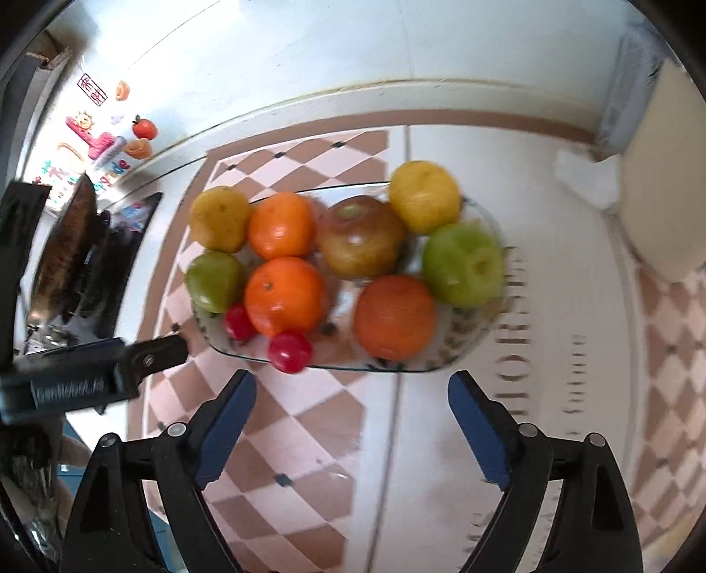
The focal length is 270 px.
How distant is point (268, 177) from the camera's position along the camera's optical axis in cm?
30.9

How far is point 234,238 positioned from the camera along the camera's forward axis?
0.708 feet

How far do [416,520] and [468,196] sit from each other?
0.943 feet

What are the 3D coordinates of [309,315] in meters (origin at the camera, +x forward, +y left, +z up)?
(0.188, 0.029, -0.012)

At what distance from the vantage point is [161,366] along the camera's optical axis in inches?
4.79

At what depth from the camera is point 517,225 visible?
210mm

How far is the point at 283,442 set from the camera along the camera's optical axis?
200 millimetres

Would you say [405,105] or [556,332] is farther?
[405,105]

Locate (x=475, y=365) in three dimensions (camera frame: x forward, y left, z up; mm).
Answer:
(185, -93, -50)

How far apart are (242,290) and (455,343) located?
0.578 feet

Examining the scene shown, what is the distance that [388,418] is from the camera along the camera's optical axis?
18.9 centimetres

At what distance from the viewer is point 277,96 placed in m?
0.29

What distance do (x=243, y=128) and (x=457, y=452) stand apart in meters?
0.48

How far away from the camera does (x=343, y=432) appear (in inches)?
7.59

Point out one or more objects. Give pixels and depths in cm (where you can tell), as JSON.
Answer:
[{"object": "pan", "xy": [66, 256]}, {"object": "patterned glass plate", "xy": [459, 348]}, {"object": "beige container", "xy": [662, 199]}, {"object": "red-green apple", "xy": [362, 236], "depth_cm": 17.2}, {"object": "green apple", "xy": [463, 265], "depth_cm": 14.8}, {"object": "green pear", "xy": [215, 281], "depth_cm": 20.7}]

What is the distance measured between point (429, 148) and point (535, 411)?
0.916 ft

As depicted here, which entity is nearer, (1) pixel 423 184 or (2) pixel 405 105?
(1) pixel 423 184

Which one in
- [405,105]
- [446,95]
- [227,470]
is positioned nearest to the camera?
[227,470]
